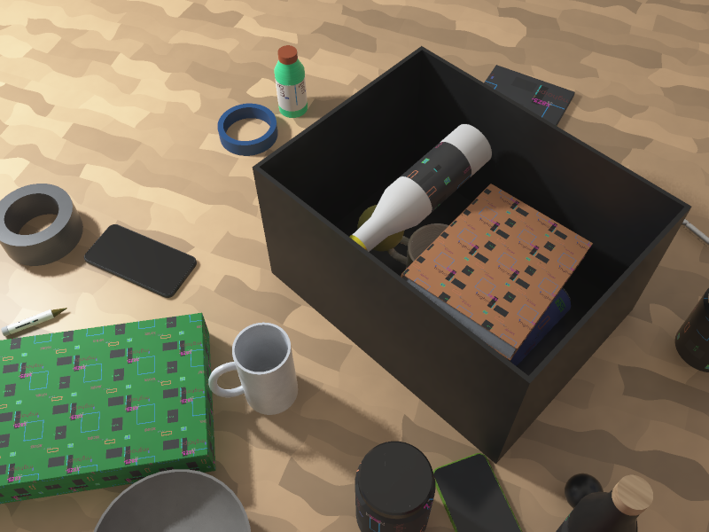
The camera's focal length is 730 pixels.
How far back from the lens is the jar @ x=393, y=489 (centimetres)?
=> 73.1cm
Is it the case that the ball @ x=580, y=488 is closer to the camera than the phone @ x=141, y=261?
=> yes
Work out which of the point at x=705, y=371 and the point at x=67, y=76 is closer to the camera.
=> the point at x=705, y=371
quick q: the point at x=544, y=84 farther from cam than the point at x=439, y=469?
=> yes
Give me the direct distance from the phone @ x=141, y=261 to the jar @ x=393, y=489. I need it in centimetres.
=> 51.8cm
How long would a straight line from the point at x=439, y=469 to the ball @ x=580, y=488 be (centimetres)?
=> 16.0cm
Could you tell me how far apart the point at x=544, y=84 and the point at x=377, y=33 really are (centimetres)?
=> 32.0cm
